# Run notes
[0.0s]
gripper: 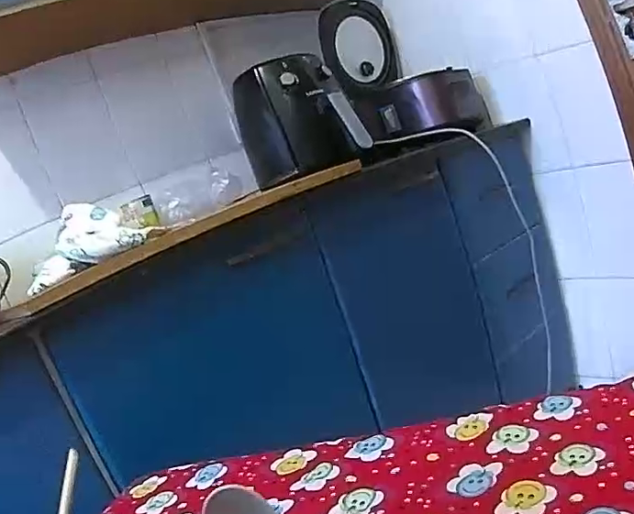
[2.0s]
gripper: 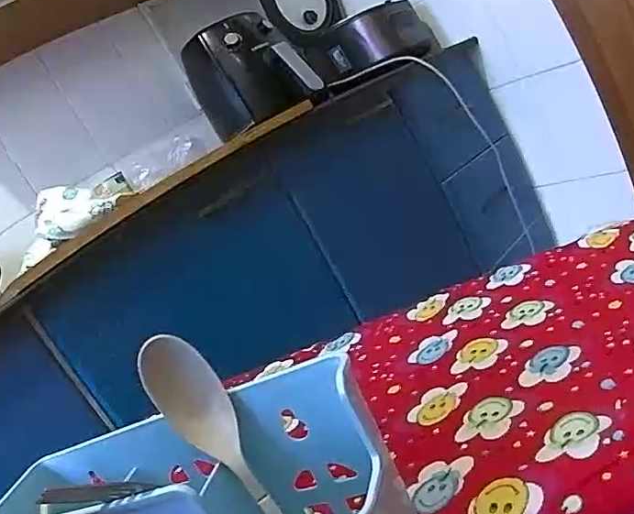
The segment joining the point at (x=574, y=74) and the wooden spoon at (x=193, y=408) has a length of 1.4 meters.
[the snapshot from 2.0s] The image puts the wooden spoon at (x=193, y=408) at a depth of 0.2 meters.
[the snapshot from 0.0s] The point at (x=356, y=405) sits 1.0 meters from the camera.
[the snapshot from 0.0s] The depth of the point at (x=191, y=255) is 0.8 meters.
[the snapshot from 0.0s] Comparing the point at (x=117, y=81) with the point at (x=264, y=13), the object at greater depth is the point at (x=264, y=13).
